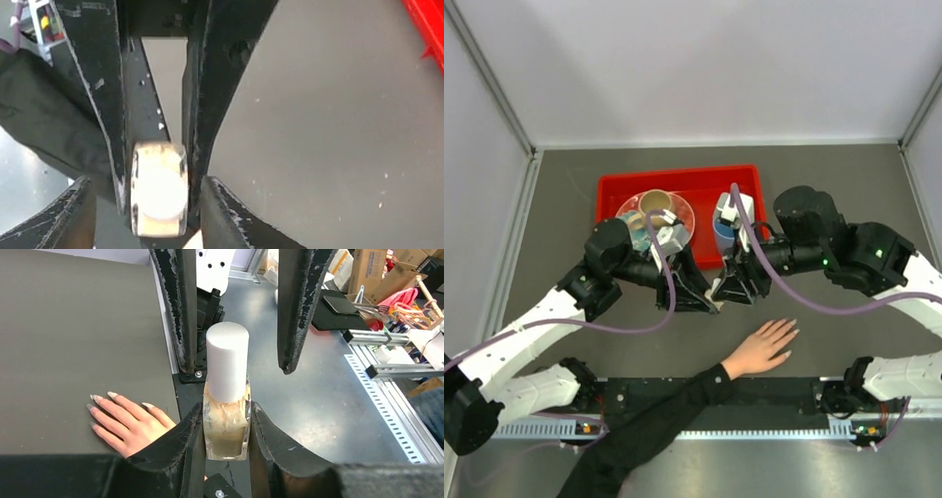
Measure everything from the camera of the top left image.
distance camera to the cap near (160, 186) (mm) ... 156
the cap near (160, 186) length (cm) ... 4
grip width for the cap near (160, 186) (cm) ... 2
